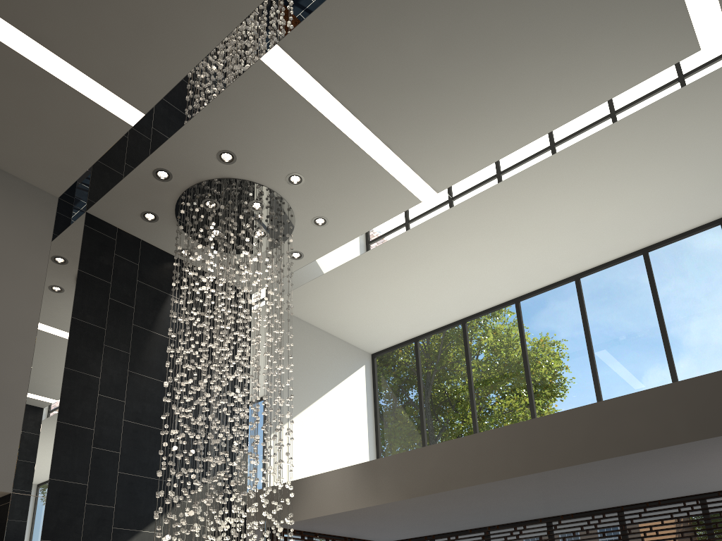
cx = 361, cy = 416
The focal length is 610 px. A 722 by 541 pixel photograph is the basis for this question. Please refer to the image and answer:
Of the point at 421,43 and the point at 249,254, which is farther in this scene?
the point at 249,254

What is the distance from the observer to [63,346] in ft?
19.6

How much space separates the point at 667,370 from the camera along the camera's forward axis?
7.09m

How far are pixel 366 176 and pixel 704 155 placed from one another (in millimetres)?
3418

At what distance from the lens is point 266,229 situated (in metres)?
6.96

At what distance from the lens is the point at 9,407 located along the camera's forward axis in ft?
17.9

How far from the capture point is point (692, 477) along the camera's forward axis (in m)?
5.77

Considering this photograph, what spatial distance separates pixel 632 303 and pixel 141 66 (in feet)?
19.5

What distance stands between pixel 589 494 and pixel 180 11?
5638 millimetres

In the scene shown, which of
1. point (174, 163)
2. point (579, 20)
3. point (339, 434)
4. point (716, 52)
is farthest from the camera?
point (339, 434)

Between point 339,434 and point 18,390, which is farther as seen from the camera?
point 339,434

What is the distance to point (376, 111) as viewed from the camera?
215 inches

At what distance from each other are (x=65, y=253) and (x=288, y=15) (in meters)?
3.29

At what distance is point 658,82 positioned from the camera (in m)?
5.28

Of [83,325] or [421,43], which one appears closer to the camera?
[421,43]

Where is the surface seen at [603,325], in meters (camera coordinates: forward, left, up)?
(7.73, -3.08, 1.16)

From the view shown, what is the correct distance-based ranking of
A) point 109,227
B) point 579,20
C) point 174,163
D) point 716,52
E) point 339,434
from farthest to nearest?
point 339,434
point 109,227
point 174,163
point 716,52
point 579,20

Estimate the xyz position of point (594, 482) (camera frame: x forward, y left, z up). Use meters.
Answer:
(5.78, -2.21, -0.63)

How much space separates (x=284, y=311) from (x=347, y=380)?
4.98 ft

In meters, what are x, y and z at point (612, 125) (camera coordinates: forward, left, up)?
(5.72, -2.37, 2.74)

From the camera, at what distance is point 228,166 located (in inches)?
237

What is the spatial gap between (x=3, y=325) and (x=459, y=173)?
465 cm

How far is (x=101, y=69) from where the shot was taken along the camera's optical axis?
16.2 ft
